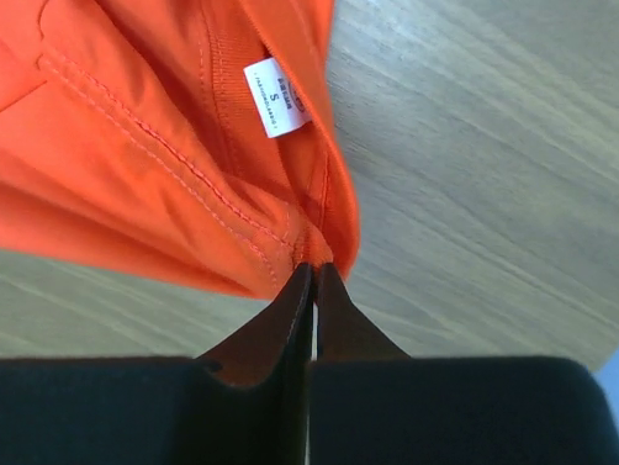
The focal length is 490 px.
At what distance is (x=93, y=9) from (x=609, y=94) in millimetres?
203

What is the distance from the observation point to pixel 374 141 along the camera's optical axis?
0.651 ft

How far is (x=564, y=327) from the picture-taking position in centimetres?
23.9

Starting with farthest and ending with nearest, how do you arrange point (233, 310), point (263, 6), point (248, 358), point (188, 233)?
point (233, 310), point (188, 233), point (263, 6), point (248, 358)

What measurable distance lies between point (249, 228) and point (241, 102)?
4.7 centimetres

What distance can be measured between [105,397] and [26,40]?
17.8 centimetres

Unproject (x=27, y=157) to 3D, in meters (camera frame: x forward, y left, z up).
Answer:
(0.187, 0.106, 0.029)

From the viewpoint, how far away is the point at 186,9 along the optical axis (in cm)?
17.1

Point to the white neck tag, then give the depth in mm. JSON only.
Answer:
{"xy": [274, 99], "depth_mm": 171}

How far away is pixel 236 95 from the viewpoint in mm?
180

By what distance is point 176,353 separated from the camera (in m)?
0.235

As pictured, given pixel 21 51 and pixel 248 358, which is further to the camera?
pixel 21 51

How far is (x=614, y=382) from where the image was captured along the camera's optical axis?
0.247 meters

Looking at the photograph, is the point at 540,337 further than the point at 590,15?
Yes

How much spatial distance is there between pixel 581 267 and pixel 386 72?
0.435 feet

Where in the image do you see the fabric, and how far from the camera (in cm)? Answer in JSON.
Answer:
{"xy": [183, 96], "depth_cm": 18.1}

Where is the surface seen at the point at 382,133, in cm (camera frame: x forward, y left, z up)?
(19.8, -3.0, 4.1)

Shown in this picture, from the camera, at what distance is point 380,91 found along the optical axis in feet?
0.627

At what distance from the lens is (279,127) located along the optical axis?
173 mm
